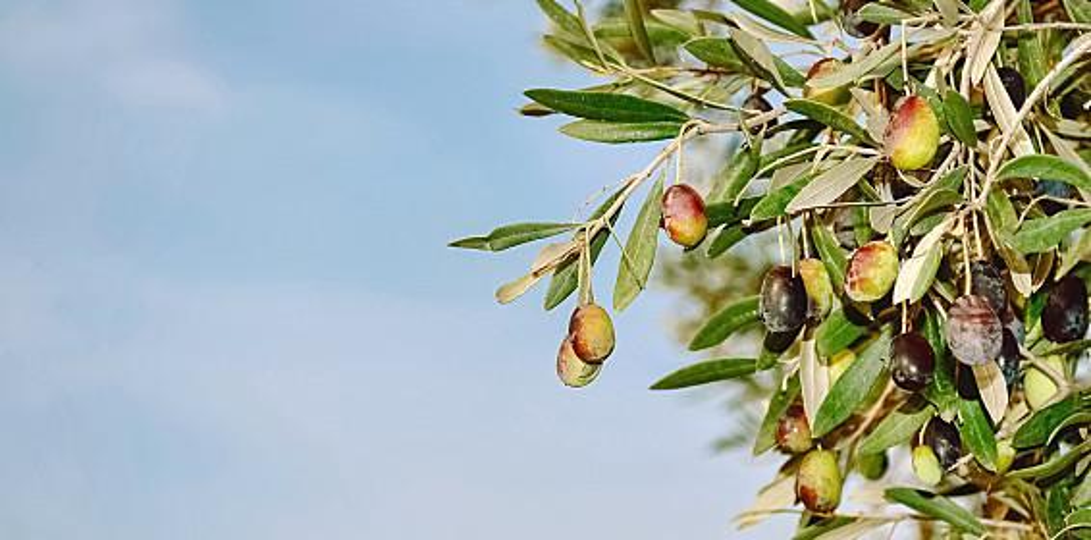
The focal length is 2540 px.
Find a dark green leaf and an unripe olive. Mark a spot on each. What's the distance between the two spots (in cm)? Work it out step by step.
Dark green leaf: at (606, 107), depth ≈ 85.1 cm
Unripe olive: at (912, 134), depth ≈ 77.2 cm
Difference across the image ≈ 9.2 cm
Depth difference = 85.1 - 77.2 = 7.9 cm
Distance = √(difference across the image² + depth difference²) = √(9.2² + 7.9²) = 12.1 cm
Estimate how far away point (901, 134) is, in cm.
77.4
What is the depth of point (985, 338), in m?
0.778
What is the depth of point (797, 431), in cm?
93.1
